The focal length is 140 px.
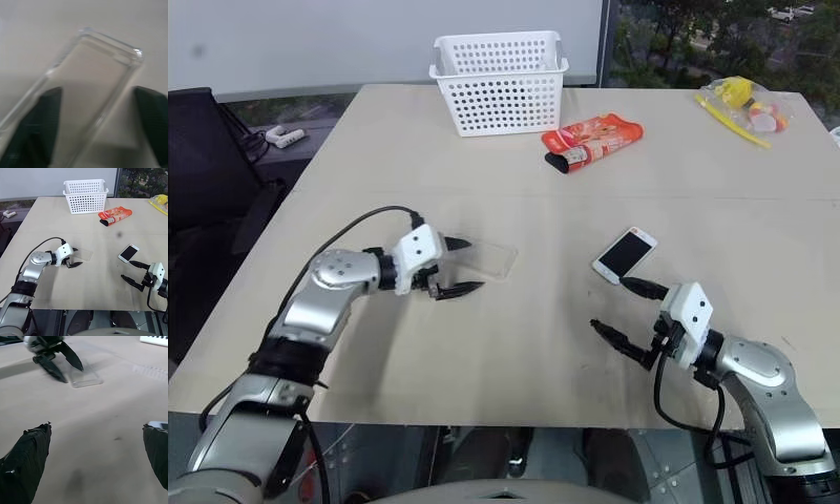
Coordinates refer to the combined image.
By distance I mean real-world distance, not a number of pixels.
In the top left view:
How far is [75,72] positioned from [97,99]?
0.093ft

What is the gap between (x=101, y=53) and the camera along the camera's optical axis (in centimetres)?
11.4

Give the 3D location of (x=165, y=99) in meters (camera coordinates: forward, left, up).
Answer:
(0.075, -0.044, -0.008)

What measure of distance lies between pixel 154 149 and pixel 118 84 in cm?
4.7

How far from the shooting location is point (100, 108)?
0.316 feet

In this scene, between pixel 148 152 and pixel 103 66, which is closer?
pixel 148 152

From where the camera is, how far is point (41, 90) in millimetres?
104

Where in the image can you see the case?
(88, 95)

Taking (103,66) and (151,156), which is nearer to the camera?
(151,156)

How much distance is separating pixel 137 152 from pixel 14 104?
0.088 meters

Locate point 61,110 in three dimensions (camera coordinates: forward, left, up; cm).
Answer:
(9.6, 1.6, -1.8)

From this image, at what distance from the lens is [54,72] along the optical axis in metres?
0.111

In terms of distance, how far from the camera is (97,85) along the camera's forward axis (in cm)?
10.4

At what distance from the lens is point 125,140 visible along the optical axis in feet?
0.280

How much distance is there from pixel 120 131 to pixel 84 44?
75 mm

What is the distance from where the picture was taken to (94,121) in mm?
93

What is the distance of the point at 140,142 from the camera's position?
83 mm
